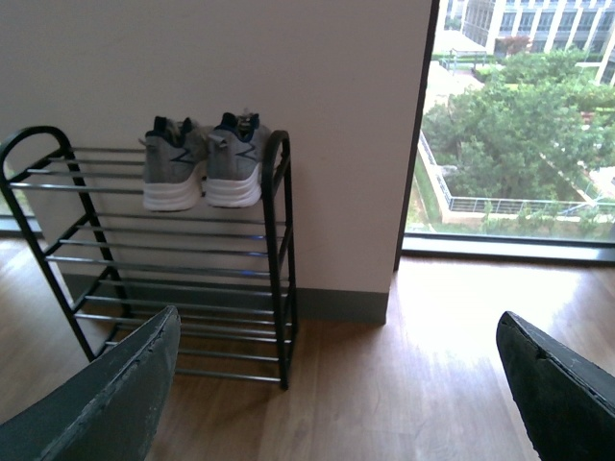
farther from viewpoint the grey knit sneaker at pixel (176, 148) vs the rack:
The rack
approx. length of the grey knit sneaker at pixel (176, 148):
5.4 inches
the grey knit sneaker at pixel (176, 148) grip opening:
3.6 inches
